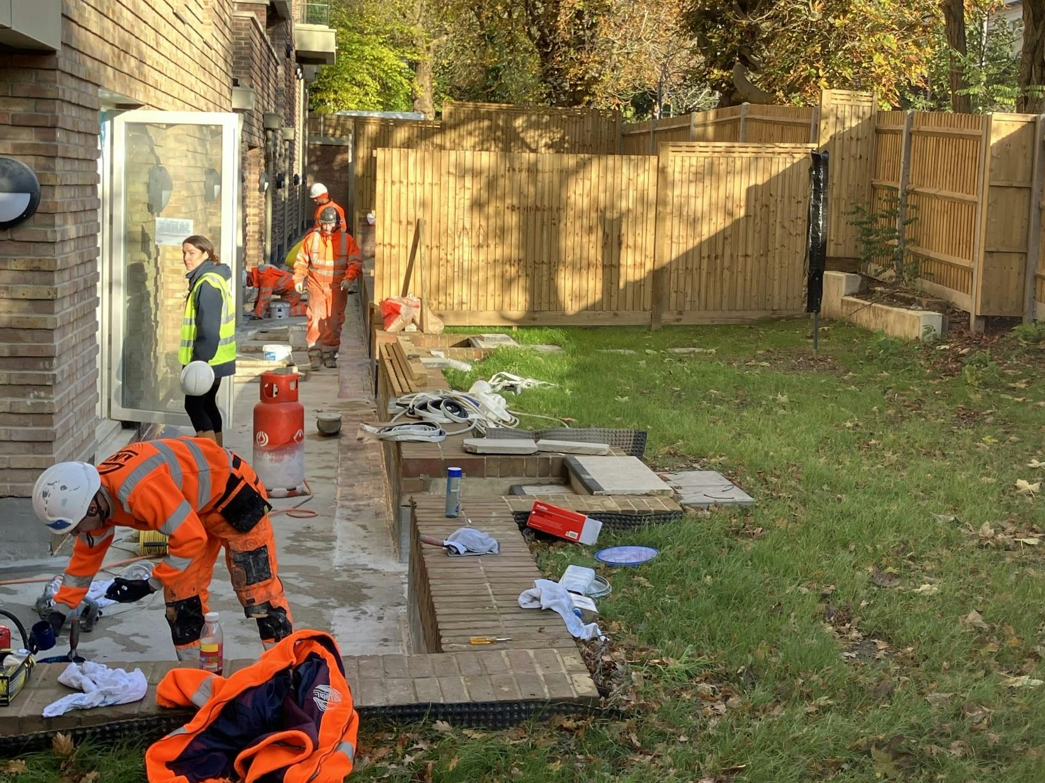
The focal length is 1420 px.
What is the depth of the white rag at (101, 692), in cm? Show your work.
Edges: (42, 711), (146, 691)
Physical span ~ 38.5 cm
Span in pixels = sqrt((146 - 42)**2 + (711 - 691)**2) = 106 px
Depth = focal length * physical span / span in pixels = 1420 * 38.5 / 106 = 515.8 cm
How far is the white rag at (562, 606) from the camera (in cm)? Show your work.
Edges: (524, 590), (602, 635)
Physical span ~ 40.2 cm
Span in pixels = sqrt((602 - 524)**2 + (635 - 590)**2) = 90 px
Depth = focal length * physical span / span in pixels = 1420 * 40.2 / 90 = 634.3 cm
